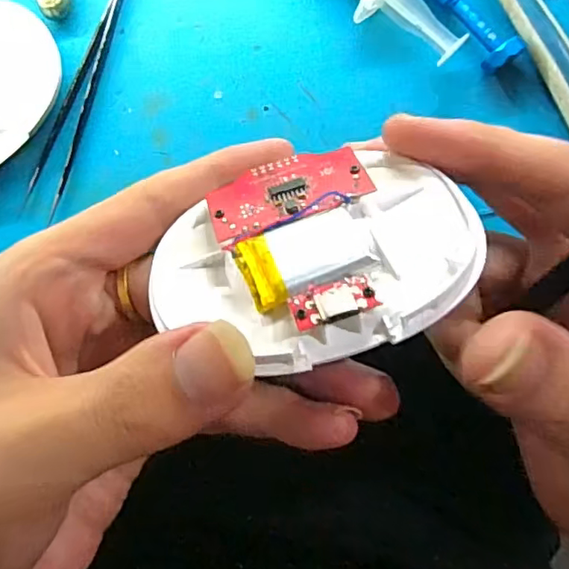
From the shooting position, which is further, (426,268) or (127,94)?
(127,94)

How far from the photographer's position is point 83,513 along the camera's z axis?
0.176 metres

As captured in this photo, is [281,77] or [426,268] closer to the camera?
[426,268]

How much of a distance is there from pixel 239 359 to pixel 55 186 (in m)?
0.147

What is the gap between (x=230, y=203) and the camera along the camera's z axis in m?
0.151

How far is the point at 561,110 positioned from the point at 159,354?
0.621ft

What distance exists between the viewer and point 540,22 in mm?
215

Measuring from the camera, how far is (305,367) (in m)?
0.132

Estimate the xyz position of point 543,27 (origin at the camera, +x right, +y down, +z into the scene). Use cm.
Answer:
(9.8, -9.9, 21.5)

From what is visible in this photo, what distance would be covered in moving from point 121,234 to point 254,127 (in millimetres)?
95

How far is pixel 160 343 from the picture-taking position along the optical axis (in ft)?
0.415

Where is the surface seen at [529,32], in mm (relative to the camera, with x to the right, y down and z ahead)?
(93, -98, 216)

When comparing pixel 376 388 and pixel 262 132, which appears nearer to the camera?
pixel 376 388

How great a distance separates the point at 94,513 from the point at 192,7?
0.194m

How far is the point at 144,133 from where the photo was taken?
8.90 inches

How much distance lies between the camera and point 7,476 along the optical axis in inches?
5.04

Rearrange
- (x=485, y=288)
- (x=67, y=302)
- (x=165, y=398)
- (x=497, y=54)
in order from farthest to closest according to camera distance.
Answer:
1. (x=497, y=54)
2. (x=485, y=288)
3. (x=67, y=302)
4. (x=165, y=398)

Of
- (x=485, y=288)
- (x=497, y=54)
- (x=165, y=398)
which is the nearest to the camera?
(x=165, y=398)

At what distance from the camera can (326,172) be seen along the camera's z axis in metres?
0.152

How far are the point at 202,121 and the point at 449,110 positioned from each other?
102mm

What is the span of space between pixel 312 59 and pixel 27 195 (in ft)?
0.440

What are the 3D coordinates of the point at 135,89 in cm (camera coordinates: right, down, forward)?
(-6.4, -8.3, 22.5)

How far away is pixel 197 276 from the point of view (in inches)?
5.83
